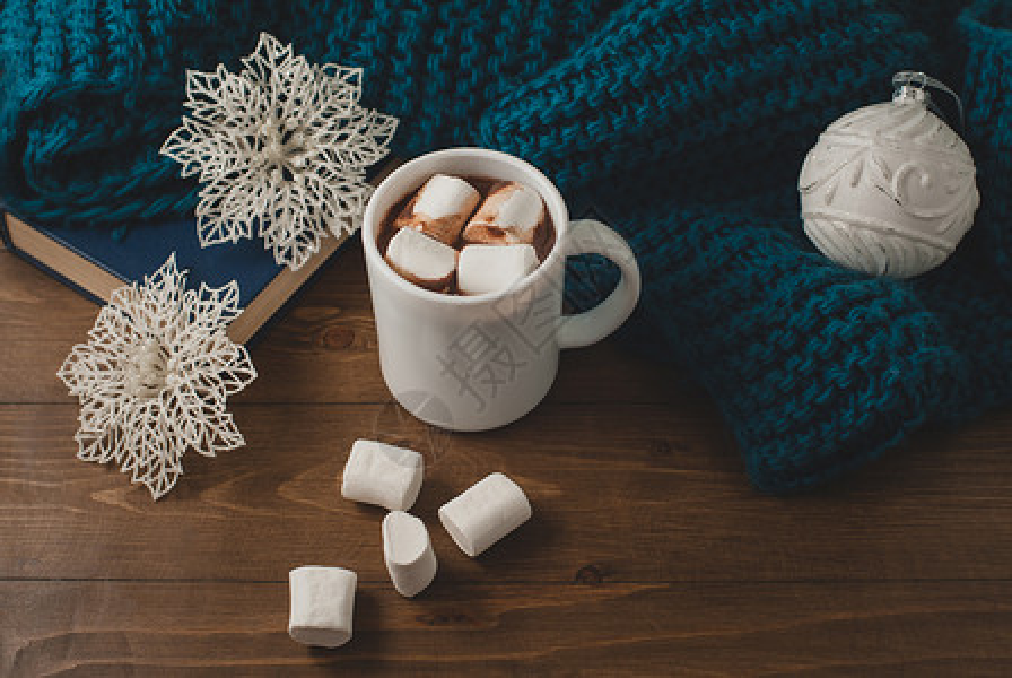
Planning a pinch grasp: is the white snowflake ornament at pixel (159, 378) narrower than the 20 centimetres finger gap?
Answer: Yes.
Length of the ornament hanging loop?
Answer: Estimated 3.7 centimetres.
how wide the white marshmallow at pixel (484, 514) is?
Answer: About 2.4 centimetres.
